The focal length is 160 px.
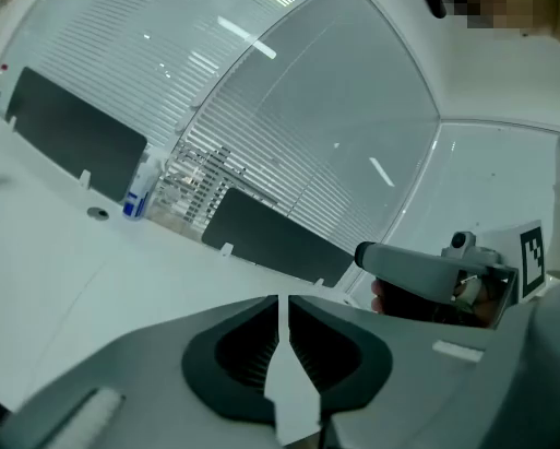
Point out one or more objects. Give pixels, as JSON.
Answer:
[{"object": "thin slit", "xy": [284, 306]}]

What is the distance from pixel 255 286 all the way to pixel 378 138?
949 millimetres

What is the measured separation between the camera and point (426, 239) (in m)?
0.841

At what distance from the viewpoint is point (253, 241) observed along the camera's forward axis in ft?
2.177

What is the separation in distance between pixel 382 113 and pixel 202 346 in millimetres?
1100

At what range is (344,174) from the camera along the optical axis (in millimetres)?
754

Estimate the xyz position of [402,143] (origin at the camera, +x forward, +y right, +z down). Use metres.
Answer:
(0.829, 0.778, -0.506)

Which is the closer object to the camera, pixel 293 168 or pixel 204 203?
pixel 204 203

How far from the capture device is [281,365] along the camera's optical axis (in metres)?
0.319

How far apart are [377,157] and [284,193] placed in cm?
58.6

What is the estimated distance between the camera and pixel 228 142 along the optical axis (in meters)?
0.538

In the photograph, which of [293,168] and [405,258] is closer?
[405,258]

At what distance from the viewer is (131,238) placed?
1.274 feet

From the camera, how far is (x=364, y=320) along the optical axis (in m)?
0.064

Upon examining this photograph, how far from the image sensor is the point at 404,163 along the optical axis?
2.929ft

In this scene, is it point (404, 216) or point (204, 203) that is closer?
point (204, 203)

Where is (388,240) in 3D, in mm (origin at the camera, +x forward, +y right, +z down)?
(1055, 774, 125)

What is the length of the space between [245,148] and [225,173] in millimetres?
118
